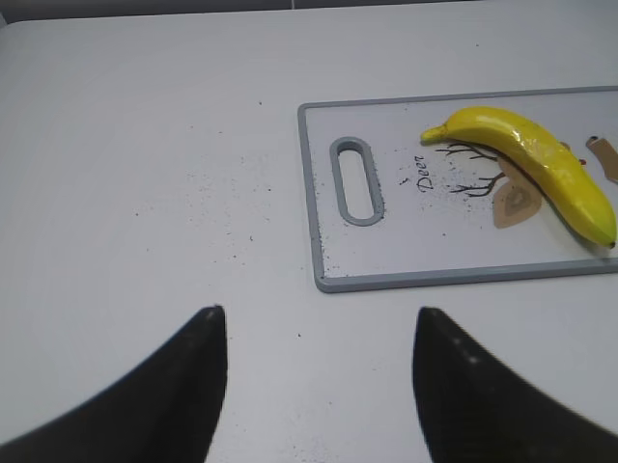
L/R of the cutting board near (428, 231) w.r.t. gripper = right
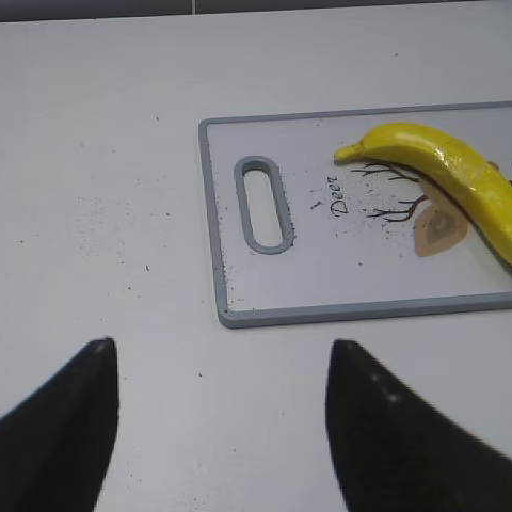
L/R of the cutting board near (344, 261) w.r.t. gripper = right
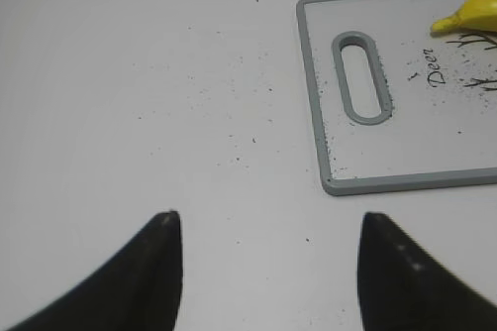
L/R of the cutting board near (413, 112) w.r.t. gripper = right
